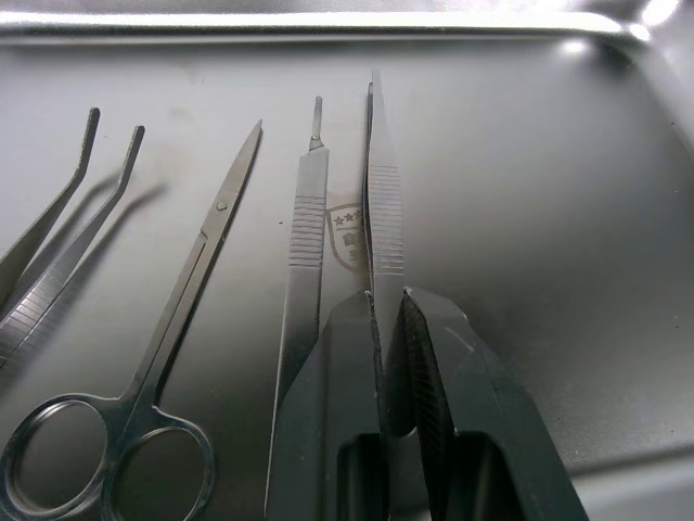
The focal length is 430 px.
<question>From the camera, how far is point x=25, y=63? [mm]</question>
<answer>148 millimeters.</answer>
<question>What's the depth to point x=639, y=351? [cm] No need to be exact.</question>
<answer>11 centimeters.</answer>
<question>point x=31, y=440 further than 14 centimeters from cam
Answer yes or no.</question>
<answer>No.</answer>
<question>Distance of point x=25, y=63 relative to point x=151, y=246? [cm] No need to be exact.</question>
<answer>10 centimeters.</answer>
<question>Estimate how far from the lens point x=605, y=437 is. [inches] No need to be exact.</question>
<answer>4 inches.</answer>
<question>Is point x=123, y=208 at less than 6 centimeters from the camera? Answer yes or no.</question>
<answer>No.</answer>
